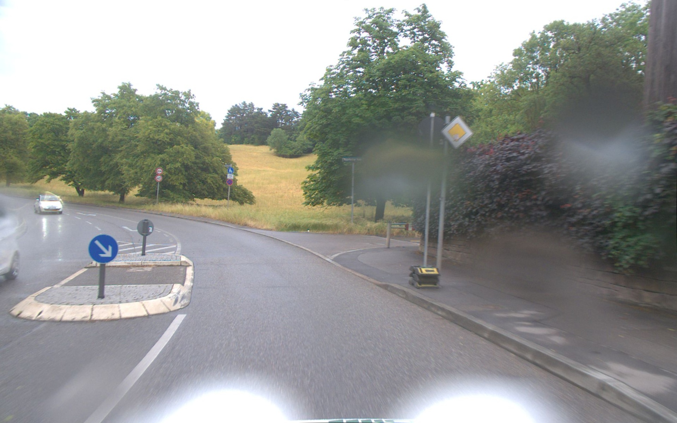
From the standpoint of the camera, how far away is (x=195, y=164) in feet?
186

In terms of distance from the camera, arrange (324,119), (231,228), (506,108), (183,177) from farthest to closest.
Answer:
(506,108), (183,177), (324,119), (231,228)

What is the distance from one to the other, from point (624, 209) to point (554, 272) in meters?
2.53

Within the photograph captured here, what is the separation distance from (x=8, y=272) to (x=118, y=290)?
12.0 feet

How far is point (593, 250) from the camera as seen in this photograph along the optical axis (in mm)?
8954

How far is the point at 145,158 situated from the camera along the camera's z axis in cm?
5643

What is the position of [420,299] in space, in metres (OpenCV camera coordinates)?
(1.21, 1.39, 9.10)

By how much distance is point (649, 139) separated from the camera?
26.5ft

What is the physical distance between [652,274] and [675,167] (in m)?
1.57

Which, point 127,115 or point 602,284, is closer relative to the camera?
point 602,284

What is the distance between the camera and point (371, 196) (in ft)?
113

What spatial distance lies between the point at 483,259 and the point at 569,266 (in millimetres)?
3234

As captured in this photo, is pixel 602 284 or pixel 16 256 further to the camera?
pixel 16 256

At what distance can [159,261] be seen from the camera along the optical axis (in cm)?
1372

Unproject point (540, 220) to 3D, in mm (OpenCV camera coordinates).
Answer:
(3671, 222, 10621)

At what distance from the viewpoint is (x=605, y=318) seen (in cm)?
736

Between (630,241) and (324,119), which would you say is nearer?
(630,241)

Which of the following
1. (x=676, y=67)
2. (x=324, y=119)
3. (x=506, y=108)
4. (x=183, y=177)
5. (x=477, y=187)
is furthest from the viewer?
(x=506, y=108)

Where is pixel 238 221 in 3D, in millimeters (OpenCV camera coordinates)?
(-6521, 764, 35280)

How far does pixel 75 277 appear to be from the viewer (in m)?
11.7

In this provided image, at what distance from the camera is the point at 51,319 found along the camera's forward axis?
7.55 meters

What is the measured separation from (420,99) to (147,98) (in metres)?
35.8

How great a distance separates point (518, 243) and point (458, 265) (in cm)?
247
